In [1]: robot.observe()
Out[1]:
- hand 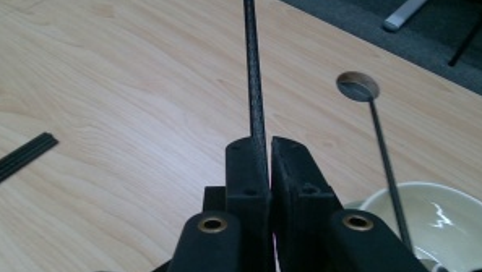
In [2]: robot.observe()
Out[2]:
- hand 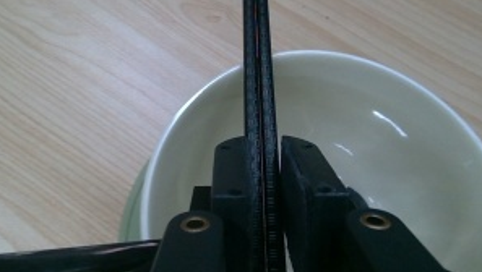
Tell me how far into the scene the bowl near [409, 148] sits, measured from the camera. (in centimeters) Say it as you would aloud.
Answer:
Fifteen centimetres.
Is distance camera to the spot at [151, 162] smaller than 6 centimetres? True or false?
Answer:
False.
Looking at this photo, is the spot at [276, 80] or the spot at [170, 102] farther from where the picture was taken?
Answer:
The spot at [170, 102].
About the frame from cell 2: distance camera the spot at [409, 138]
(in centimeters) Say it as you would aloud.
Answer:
Fourteen centimetres.
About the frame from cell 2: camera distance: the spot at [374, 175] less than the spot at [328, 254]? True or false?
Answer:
False.
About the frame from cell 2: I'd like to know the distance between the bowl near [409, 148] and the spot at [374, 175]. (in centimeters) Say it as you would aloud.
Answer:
Two centimetres.
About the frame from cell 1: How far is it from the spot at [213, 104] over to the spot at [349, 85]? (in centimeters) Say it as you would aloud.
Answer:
Seventeen centimetres.
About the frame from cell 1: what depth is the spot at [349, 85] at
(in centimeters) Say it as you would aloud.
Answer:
Forty-three centimetres.
